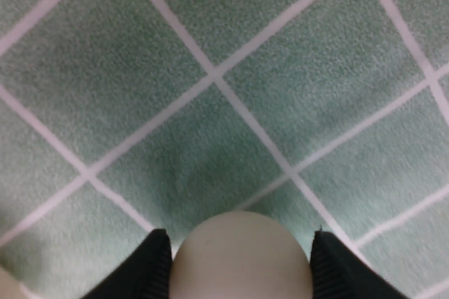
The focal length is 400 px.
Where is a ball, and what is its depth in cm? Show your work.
Location: (240, 266)
Edges: (173, 263), (308, 263)
Span in the image = 308 - 173 = 135 px
Real span ≈ 3.6 cm
Depth = focal length × real span / span in the image = 400 × 3.6 / 135 = 10.7 cm
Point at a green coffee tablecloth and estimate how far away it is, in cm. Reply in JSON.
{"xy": [257, 86], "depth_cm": 11.0}
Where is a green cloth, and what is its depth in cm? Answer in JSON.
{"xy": [209, 174], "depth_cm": 11.9}
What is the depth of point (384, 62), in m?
0.111
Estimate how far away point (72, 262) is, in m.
0.126
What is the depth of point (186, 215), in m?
0.123
